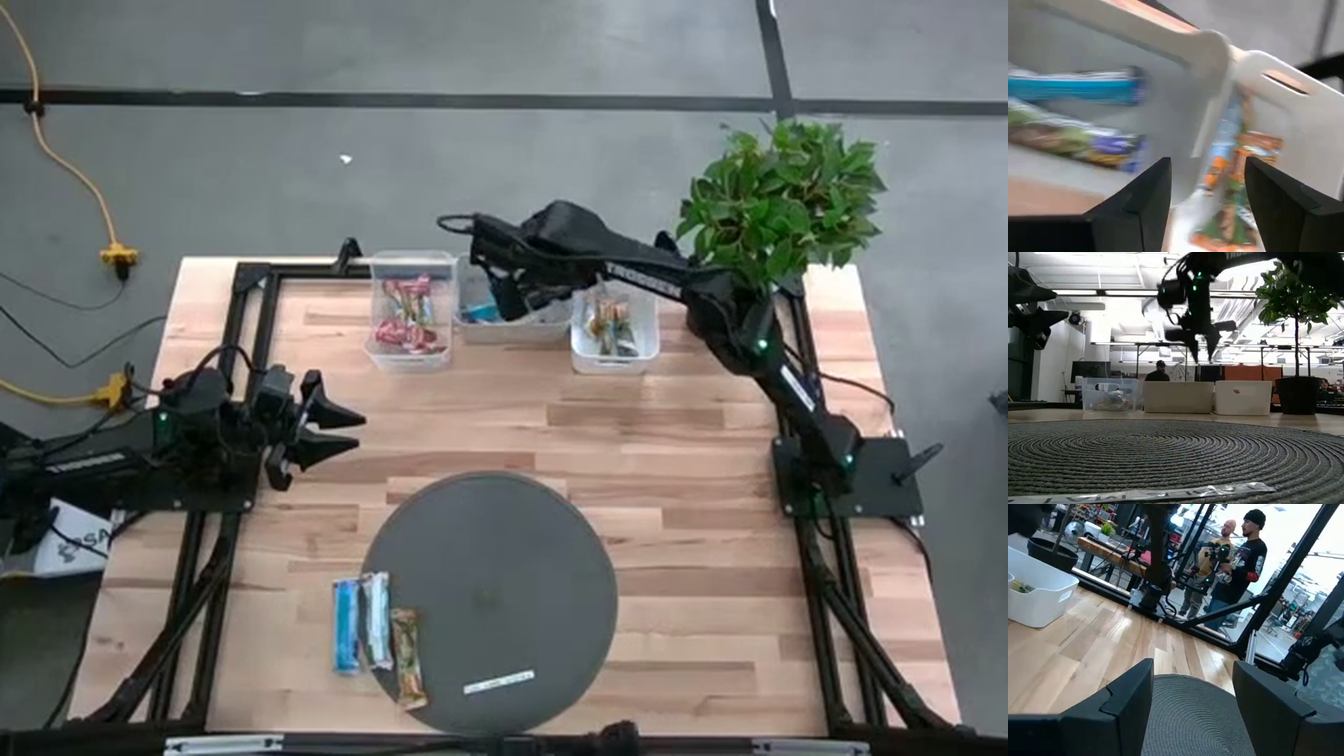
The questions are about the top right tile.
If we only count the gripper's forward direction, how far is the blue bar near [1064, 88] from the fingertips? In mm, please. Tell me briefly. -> Still 94 millimeters.
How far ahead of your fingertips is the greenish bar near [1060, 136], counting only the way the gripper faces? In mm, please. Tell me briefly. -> 73 millimeters from the fingertips.
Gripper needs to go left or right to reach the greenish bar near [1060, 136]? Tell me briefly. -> Left!
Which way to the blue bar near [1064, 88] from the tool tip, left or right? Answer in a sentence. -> It's left for the blue bar near [1064, 88].
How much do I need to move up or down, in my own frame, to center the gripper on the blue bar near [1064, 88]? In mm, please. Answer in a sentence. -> Move 19 millimeters up.
